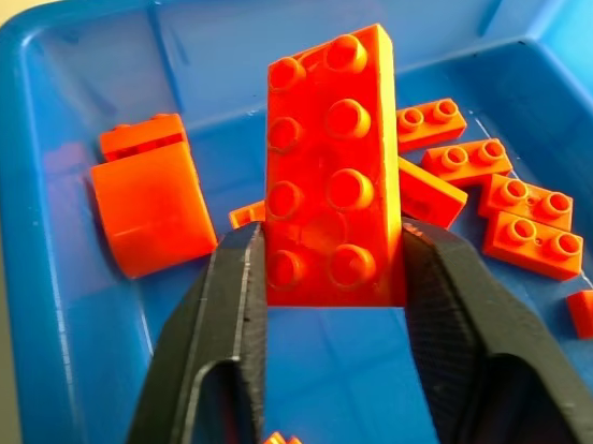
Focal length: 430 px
Out of point column 174, row 0 and point column 10, row 227, which one is the farther away? Use a full sentence.
Between point column 174, row 0 and point column 10, row 227, the one lying at greater depth is point column 174, row 0.
Depth order question: does point column 47, row 167 come after point column 546, row 274 going away from the camera? True or false?
false
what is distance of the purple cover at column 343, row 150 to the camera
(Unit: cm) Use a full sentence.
I can't tell, because I don't see any purple cover.
Find an orange brick and give the pixel.
column 337, row 162
